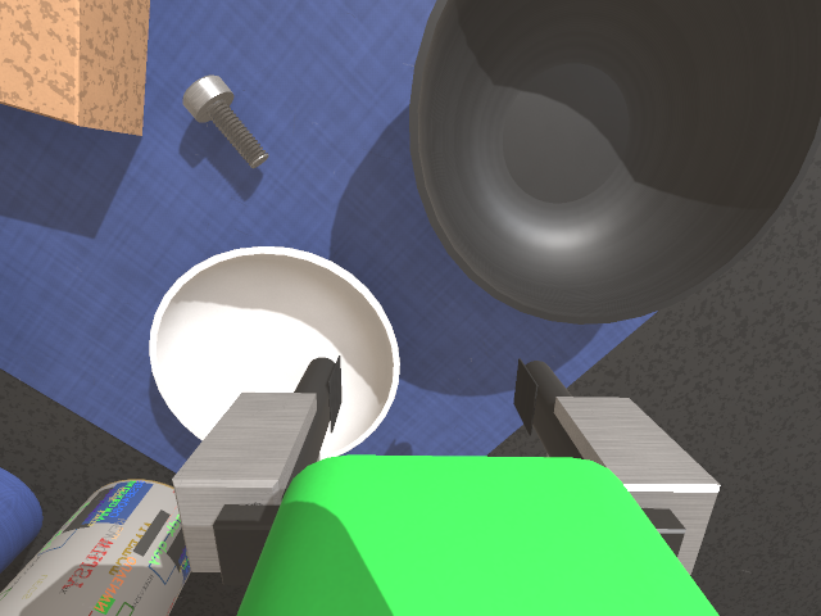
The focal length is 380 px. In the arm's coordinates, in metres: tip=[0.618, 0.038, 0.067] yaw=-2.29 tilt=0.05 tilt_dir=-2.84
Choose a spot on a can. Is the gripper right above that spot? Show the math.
Can: pixel (108, 558)
Going straight down, the gripper lands at: (417, 320)
Error right in the picture: about -0.151 m
Error up in the picture: about -0.104 m
Picture right, in the arm's axes = (cos(yaw), sin(yaw)) = (cos(-2.29), sin(-2.29)) = (-0.659, -0.752)
Picture up, in the arm's axes = (-sin(yaw), cos(yaw)) = (0.752, -0.659)
Move = error right * picture right + error up * picture up = -0.151 * (-0.659, -0.752) + (-0.104) * (0.752, -0.659) = (0.021, 0.182) m
New position = tip + move = (0.618, 0.038) + (0.021, 0.182) = (0.639, 0.220) m
Length of the move = sqrt(0.021^2 + 0.182^2) = 0.183 m
Lined up (within 0.02 m)? 0.183 >= 0.02, so no
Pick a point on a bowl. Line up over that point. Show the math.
Bowl: pixel (272, 339)
Going straight down, the gripper lands at: (417, 320)
Error right in the picture: about -0.077 m
Error up in the picture: about -0.009 m
Picture right, in the arm's axes = (cos(yaw), sin(yaw)) = (cos(-2.29), sin(-2.29)) = (-0.659, -0.752)
Picture up, in the arm's axes = (-sin(yaw), cos(yaw)) = (0.752, -0.659)
Move = error right * picture right + error up * picture up = -0.077 * (-0.659, -0.752) + (-0.009) * (0.752, -0.659) = (0.044, 0.064) m
New position = tip + move = (0.618, 0.038) + (0.044, 0.064) = (0.662, 0.102) m
Length of the move = sqrt(0.044^2 + 0.064^2) = 0.078 m
Lined up before moving (within 0.02 m)? 0.078 >= 0.02, so no
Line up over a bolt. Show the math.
Bolt: pixel (214, 107)
Going straight down, the gripper lands at: (417, 320)
Error right in the picture: about -0.087 m
Error up in the picture: about 0.099 m
Picture right, in the arm's axes = (cos(yaw), sin(yaw)) = (cos(-2.29), sin(-2.29)) = (-0.659, -0.752)
Picture up, in the arm's axes = (-sin(yaw), cos(yaw)) = (0.752, -0.659)
Move = error right * picture right + error up * picture up = -0.087 * (-0.659, -0.752) + 0.099 * (0.752, -0.659) = (0.132, 0.000) m
New position = tip + move = (0.618, 0.038) + (0.132, 0.000) = (0.750, 0.038) m
Length of the move = sqrt(0.132^2 + 0.000^2) = 0.132 m
Lined up before moving (within 0.02 m)? 0.132 >= 0.02, so no
